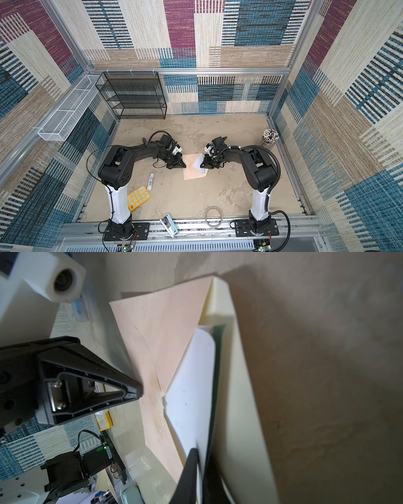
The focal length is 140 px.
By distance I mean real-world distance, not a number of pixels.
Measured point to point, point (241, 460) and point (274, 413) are 0.032 meters apart.
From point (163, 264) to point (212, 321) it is 0.047 meters.
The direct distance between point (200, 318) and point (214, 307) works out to 0.009 meters.
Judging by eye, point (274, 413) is 0.059 meters from the camera.
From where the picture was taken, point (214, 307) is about 0.061 meters away.
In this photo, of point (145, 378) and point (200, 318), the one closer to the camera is point (200, 318).
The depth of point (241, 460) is 0.074 meters.
